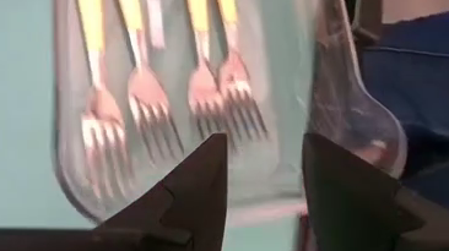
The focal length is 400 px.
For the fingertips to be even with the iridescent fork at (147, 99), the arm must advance 149 millimetres.
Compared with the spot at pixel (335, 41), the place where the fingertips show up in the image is lower.
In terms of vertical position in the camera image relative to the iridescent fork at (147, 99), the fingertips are further down.
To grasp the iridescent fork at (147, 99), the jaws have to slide left.
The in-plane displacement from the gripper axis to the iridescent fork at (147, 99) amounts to 64 millimetres to the left and 48 millimetres down.
